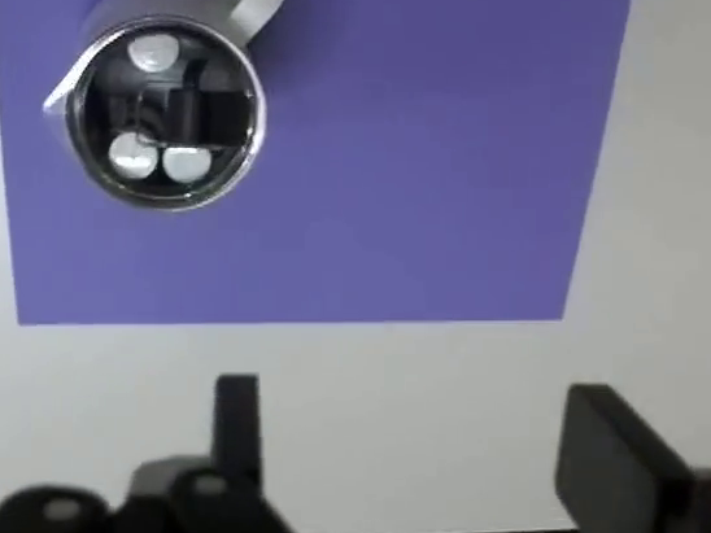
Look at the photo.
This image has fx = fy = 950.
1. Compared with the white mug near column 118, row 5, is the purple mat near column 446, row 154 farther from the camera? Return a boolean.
true
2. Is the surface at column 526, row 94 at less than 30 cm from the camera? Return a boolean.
false
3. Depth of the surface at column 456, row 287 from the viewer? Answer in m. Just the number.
0.579
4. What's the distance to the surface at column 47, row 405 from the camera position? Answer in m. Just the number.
0.560
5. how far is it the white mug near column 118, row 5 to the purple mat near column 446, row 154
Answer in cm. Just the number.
20.2
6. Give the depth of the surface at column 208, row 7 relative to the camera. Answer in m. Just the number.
0.415
